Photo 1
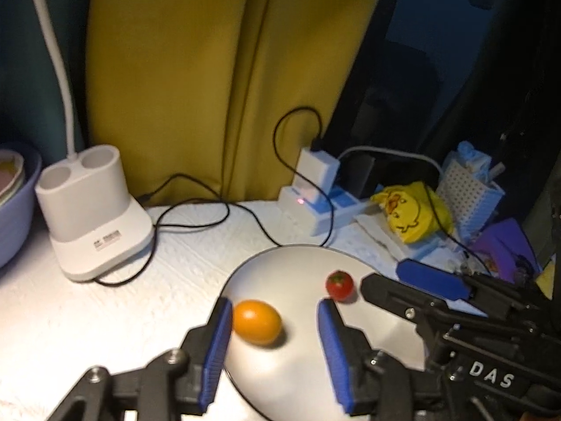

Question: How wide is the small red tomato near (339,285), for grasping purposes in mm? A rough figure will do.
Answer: 25 mm

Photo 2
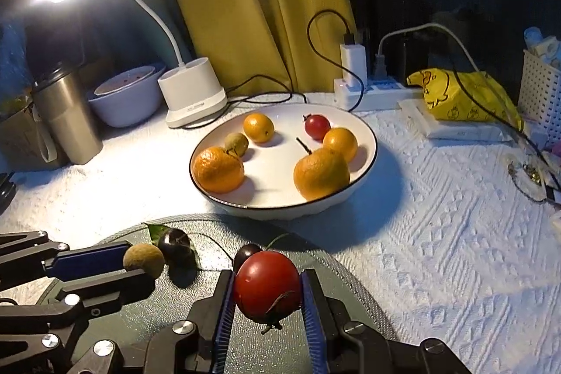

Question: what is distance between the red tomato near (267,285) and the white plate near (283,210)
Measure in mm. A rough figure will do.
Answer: 81 mm

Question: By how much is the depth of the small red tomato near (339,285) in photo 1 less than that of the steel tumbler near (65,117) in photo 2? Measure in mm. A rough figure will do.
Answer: 70 mm

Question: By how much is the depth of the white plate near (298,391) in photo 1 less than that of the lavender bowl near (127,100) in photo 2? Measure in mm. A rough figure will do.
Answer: 186 mm

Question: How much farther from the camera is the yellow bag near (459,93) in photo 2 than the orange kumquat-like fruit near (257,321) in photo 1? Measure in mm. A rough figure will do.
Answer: 37 mm

